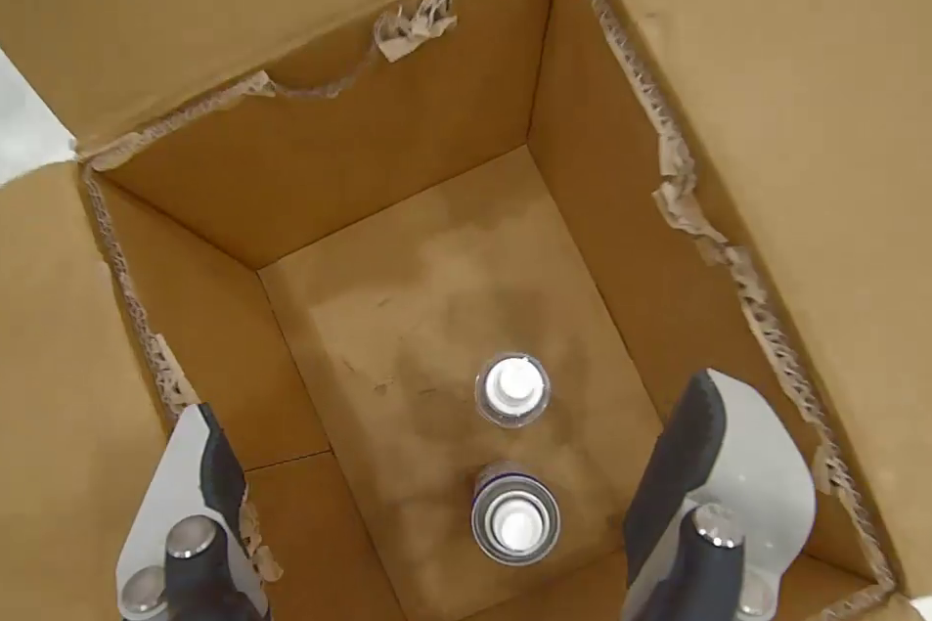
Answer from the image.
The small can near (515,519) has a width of 0.042 m.
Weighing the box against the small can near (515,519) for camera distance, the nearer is the box.
